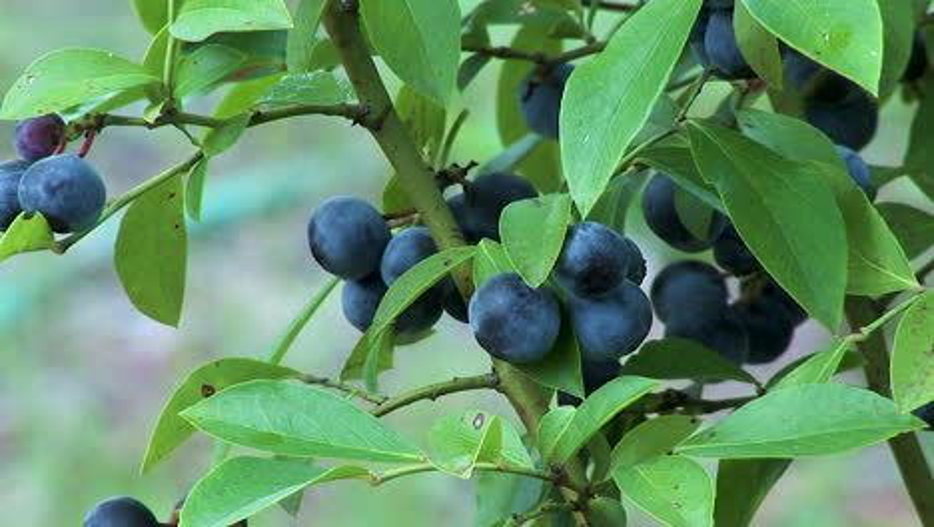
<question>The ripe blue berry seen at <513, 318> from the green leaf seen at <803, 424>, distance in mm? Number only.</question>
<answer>55</answer>
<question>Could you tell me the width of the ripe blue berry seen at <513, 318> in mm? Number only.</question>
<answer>14</answer>
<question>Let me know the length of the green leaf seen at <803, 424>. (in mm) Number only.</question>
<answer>39</answer>
